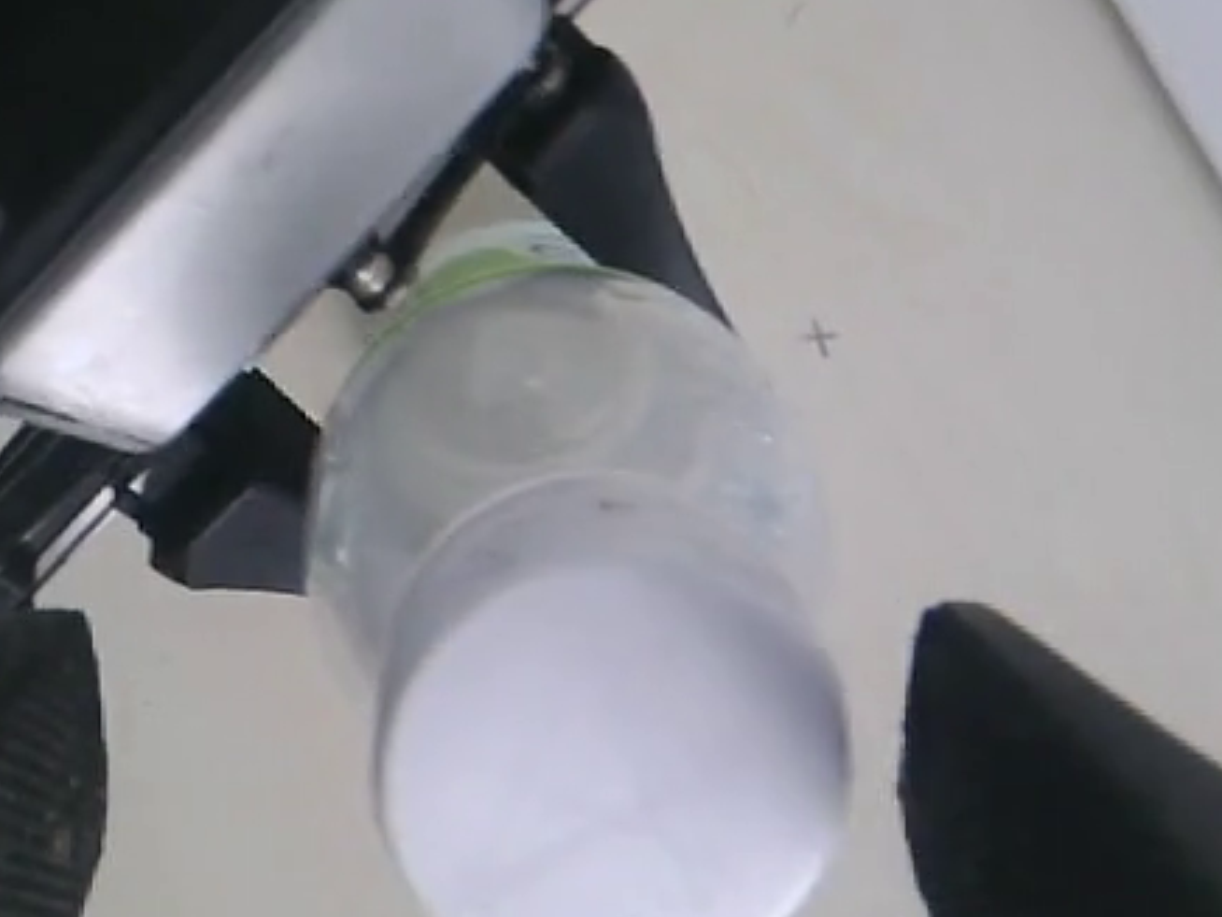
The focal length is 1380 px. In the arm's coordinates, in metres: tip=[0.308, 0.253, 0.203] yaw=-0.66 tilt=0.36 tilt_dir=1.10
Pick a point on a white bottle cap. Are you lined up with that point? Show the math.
White bottle cap: at (618, 764)
Where the gripper would land: (511, 713)
Gap right in the picture ≈ 0.010 m
Gap up in the picture ≈ -0.003 m
Picture right, in the arm's axes = (cos(yaw), sin(yaw)) = (cos(-0.66), sin(-0.66)) = (0.790, -0.613)
Picture up, in the arm's axes = (-sin(yaw), cos(yaw)) = (0.613, 0.790)
Move = gap right × picture right + gap up × picture up = 0.010 × (0.790, -0.613) + (-0.003) × (0.613, 0.790) = (0.006, -0.009) m
Target = tip + move = (0.308, 0.253) + (0.006, -0.009) = (0.314, 0.244) m
Length of the move = √(0.006² + (-0.009)²) = 0.011 m
Lined up (within 0.02 m)? 0.011 < 0.02, so yes
